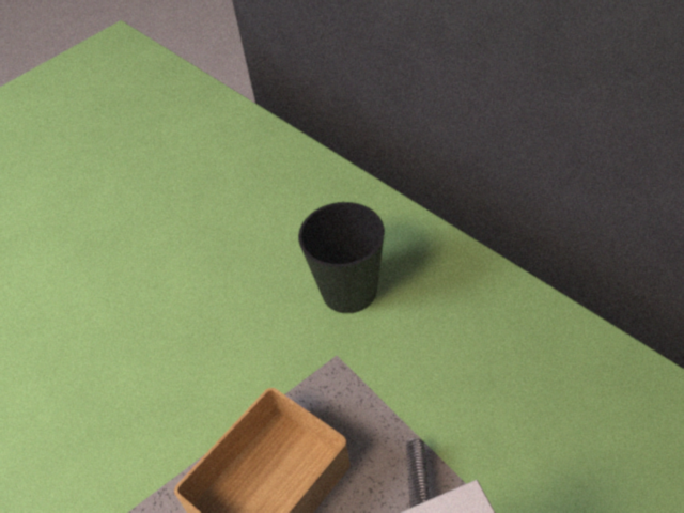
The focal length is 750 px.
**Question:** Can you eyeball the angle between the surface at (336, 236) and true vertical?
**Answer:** ~8 degrees.

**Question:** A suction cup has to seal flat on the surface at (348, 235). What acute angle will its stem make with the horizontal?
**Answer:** ~8 degrees.

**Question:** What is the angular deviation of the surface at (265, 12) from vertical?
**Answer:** ~0 degrees.

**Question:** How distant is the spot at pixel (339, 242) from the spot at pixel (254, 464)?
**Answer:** ~0.224 m.

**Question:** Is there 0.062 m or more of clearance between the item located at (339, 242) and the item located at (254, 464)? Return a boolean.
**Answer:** True

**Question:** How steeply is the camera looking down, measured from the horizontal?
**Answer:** ~50 degrees.

